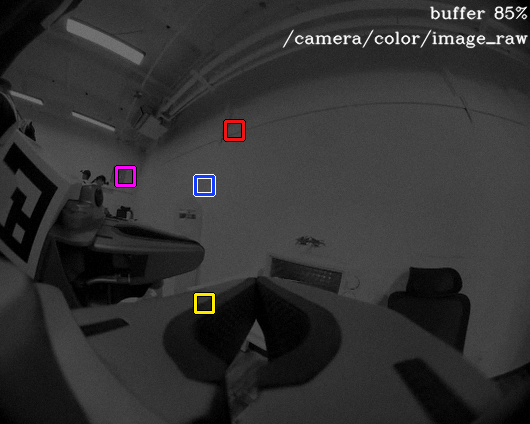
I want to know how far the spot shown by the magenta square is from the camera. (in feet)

10.7

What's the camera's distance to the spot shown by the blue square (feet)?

5.6

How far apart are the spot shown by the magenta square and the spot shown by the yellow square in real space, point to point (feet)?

17.7

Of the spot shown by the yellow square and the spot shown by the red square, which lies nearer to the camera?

spot shown by the yellow square

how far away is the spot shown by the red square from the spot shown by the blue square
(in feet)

2.5

